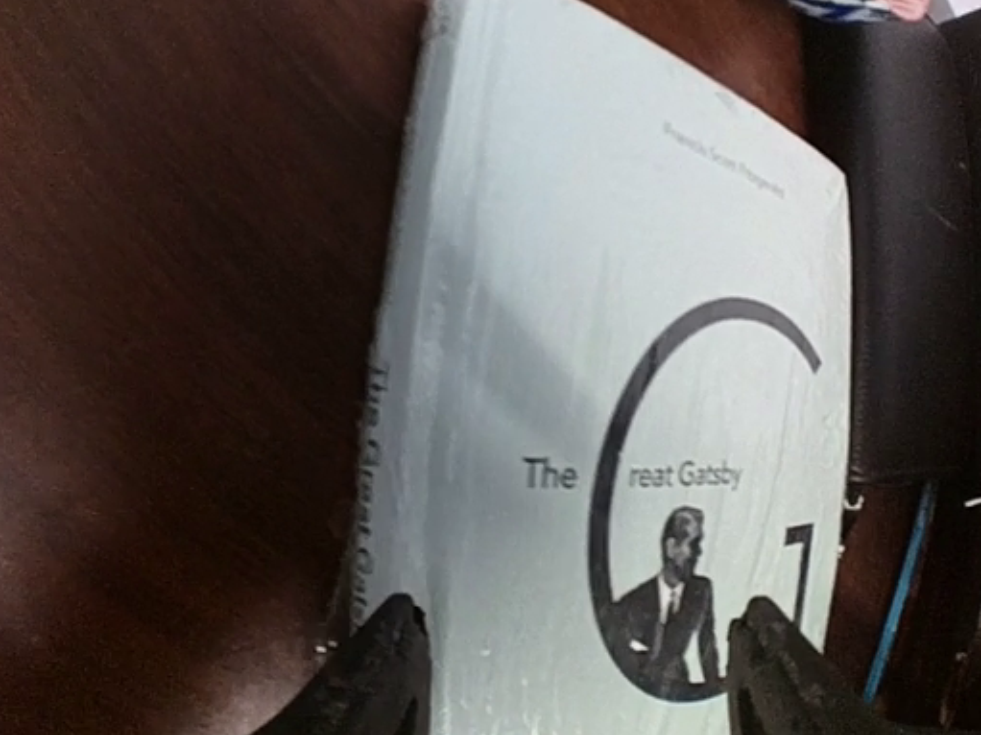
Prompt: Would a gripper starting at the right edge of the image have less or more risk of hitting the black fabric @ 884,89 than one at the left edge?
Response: more

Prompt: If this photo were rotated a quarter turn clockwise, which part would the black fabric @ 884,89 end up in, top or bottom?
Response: bottom

